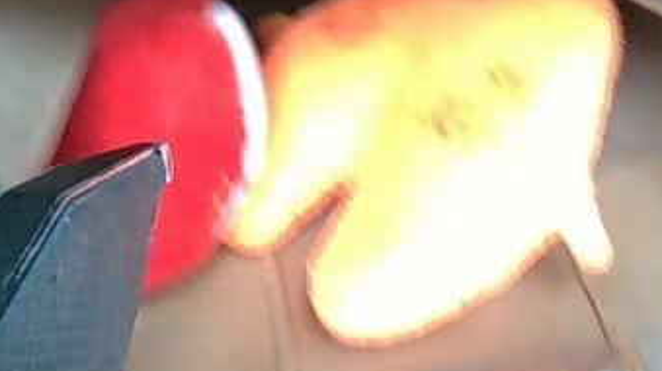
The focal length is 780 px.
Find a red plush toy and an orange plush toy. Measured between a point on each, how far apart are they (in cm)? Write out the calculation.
Red plush toy: at (166, 118), depth ≈ 17.2 cm
Orange plush toy: at (440, 137), depth ≈ 17.3 cm
Gap in the image plane ≈ 6.1 cm
Depth gap = 17.3 - 17.2 = 0.1 cm
Straight-line distance = √(gap in the image plane² + depth gap²) = √(6.1² + 0.1²) = 6.1 cm
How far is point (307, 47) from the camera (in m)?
0.19
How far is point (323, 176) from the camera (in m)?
0.18
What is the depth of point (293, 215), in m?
0.19
